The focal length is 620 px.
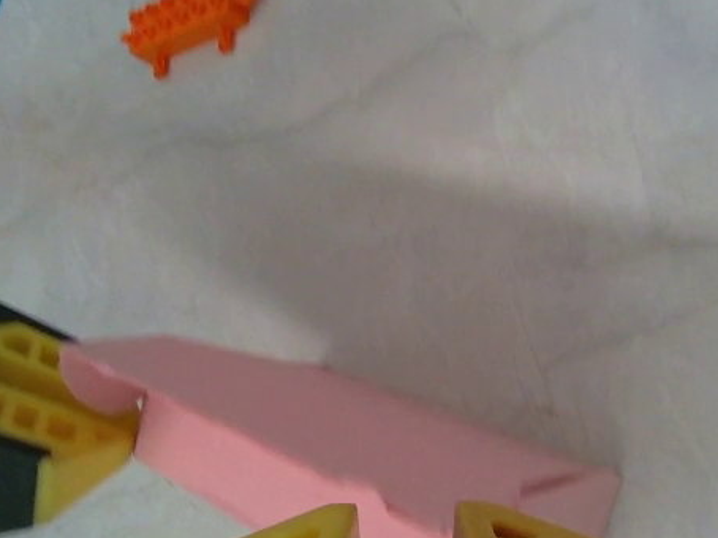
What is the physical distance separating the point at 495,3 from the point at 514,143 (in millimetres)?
73

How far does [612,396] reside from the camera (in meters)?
0.236

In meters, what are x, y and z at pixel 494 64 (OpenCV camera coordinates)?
(0.064, -0.097, 0.296)

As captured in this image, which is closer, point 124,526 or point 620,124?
point 620,124

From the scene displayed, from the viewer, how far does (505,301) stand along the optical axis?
10.62 inches

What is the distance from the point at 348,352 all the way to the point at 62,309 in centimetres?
26.7

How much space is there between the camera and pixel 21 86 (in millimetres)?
571

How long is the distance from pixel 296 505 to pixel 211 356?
0.070m

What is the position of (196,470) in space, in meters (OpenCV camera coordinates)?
(-0.055, 0.069, 0.210)

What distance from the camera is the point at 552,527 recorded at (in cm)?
7.6

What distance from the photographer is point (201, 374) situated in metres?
0.207

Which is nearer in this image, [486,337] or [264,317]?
[486,337]

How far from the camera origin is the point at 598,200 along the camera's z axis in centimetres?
25.4

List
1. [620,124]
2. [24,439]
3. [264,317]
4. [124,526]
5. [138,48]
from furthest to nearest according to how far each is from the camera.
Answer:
[138,48] → [124,526] → [264,317] → [620,124] → [24,439]

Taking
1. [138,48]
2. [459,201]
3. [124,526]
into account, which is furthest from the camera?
[138,48]

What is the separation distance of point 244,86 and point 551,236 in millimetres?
227

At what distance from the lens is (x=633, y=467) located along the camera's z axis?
0.743ft

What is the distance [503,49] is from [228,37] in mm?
194

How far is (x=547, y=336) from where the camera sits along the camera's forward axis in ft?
0.838

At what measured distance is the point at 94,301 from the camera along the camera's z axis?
0.450 meters

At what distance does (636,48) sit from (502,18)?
2.69 inches

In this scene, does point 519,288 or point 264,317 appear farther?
point 264,317

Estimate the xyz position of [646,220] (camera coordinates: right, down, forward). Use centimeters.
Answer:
(11.4, -1.9, 24.1)
